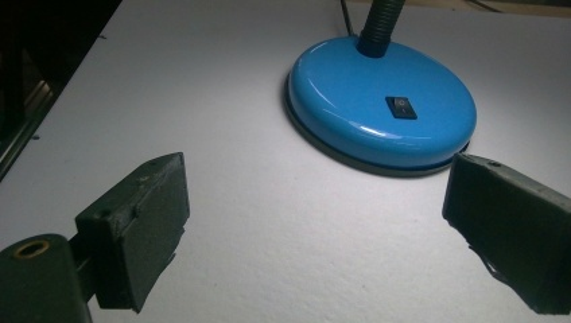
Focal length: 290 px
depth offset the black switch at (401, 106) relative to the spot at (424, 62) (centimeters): -4.4
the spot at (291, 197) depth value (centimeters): 16.6
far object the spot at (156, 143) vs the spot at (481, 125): spot at (481, 125)
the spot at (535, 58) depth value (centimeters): 32.0
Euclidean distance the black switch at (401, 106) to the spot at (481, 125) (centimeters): 8.9
